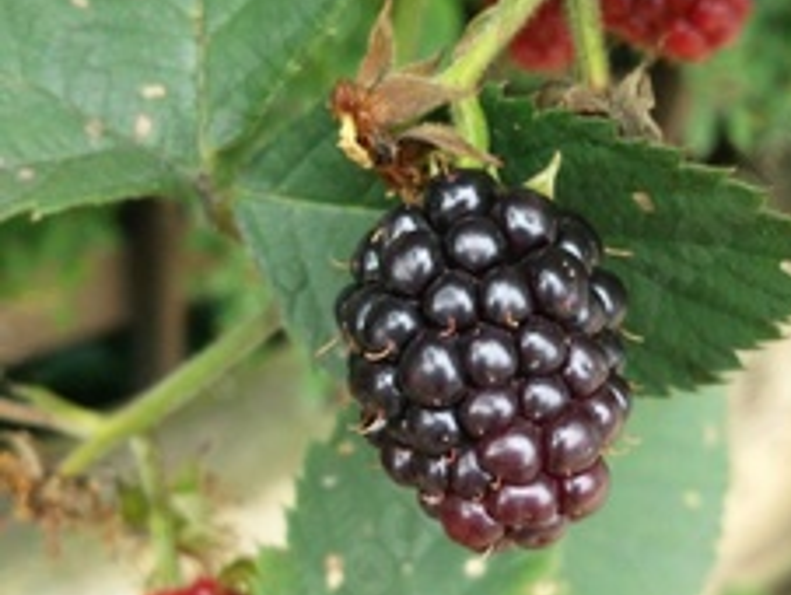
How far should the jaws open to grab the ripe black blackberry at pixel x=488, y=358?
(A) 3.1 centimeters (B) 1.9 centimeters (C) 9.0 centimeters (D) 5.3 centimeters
B

